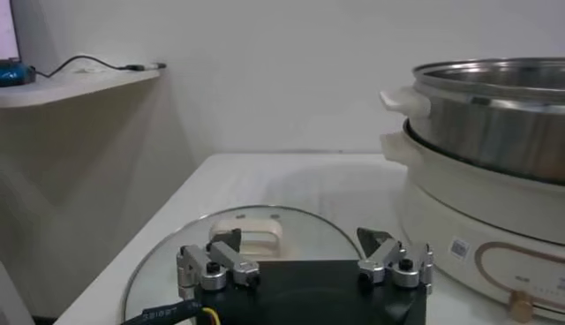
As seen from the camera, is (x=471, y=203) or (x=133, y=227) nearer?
(x=471, y=203)

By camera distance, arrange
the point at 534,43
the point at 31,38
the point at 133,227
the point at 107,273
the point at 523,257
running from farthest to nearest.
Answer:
the point at 133,227, the point at 31,38, the point at 534,43, the point at 107,273, the point at 523,257

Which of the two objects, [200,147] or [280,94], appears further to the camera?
[200,147]

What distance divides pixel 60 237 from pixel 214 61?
0.748 meters

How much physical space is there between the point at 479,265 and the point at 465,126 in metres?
0.144

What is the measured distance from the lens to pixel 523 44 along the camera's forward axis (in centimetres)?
57.0

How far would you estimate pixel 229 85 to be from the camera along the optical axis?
0.670 meters

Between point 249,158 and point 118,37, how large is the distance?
0.403 meters

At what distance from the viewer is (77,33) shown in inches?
25.92

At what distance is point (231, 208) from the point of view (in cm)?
48.5

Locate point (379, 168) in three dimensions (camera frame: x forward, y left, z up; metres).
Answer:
(0.617, -0.200, -0.006)

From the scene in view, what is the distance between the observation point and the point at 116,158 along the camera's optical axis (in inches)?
30.20

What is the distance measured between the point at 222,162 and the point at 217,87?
0.175 metres

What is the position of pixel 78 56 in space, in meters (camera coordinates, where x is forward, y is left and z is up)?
(0.661, 0.477, 0.251)

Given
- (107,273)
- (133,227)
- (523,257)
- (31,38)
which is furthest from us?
(133,227)

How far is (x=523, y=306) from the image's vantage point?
0.883ft

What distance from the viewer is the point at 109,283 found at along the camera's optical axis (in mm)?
355

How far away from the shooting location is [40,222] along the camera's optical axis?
87.6 cm

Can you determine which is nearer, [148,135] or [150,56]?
[150,56]

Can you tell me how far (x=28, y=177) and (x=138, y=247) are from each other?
2.153 ft

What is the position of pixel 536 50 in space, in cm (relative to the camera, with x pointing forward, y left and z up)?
(57.2, -50.0, 22.8)

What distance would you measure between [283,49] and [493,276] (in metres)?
0.539

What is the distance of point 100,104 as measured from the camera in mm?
712
